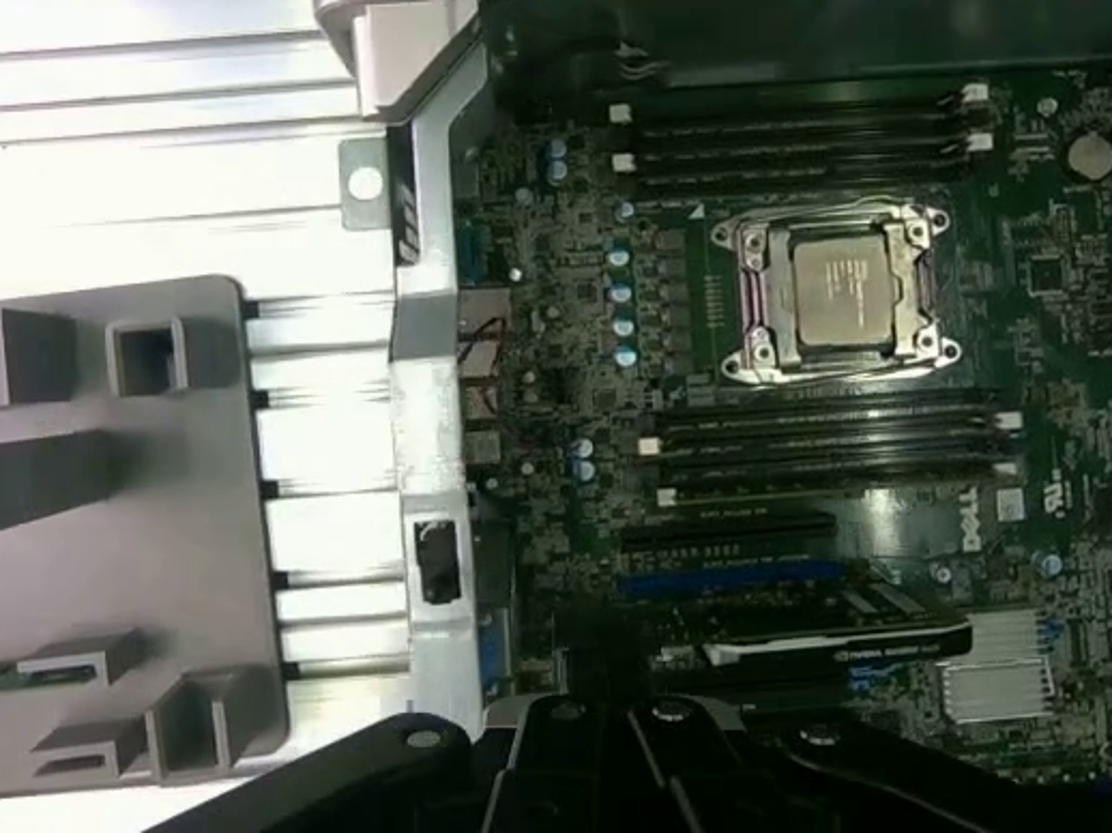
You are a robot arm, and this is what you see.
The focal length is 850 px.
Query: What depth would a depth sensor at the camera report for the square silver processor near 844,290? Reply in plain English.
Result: From where the picture was taken, the square silver processor near 844,290 is about 0.352 m away.
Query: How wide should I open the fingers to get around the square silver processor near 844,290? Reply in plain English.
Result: For the square silver processor near 844,290, the width is 0.042 m.
